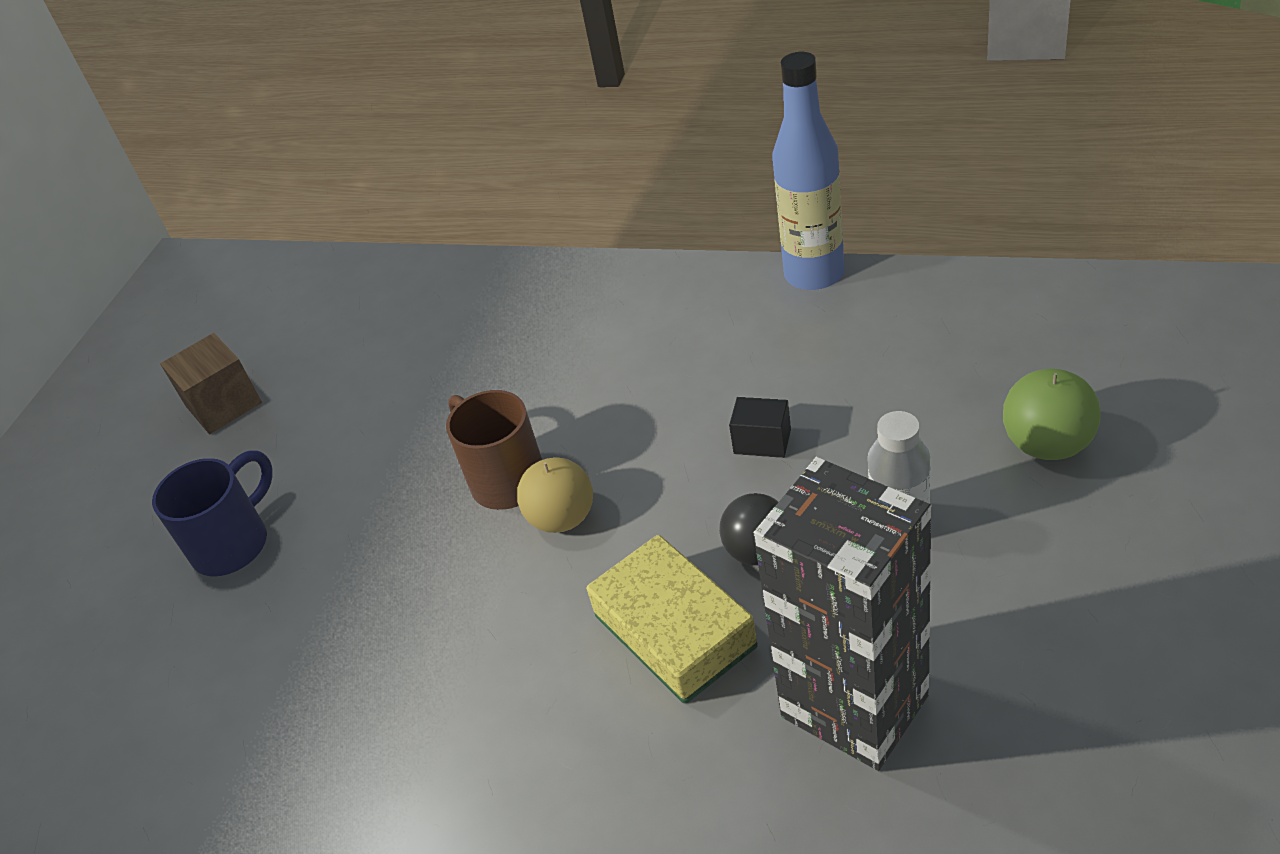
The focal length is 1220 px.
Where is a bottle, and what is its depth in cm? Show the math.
Position in the image: (807, 182)
Endpoints: (774, 173), (838, 167)
Size in the image = √((838 - 774)² + (173 - 167)²) = 64 px
Physical size ≈ 5.8 cm
Distance from the camera = focal length · physical size / size in the image = 1220 · 5.8 / 64 = 110.6 cm
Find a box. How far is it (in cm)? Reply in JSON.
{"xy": [848, 608], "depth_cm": 71.0}
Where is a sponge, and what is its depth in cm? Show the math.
Position in the image: (673, 618)
Endpoints: (619, 562), (728, 670)
Size in the image = √((728 - 619)² + (670 - 562)²) = 153 px
Physical size ≈ 11.8 cm
Distance from the camera = focal length · physical size / size in the image = 1220 · 11.8 / 153 = 94.1 cm
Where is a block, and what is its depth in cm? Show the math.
Position in the image: (760, 427)
Endpoints: (729, 425), (790, 429)
Size in the image = √((790 - 729)² + (429 - 425)²) = 61 px
Physical size ≈ 5.1 cm
Distance from the camera = focal length · physical size / size in the image = 1220 · 5.1 / 61 = 102.0 cm
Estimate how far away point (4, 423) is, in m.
1.24
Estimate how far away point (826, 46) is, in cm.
324.8
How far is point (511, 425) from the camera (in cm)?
107.0
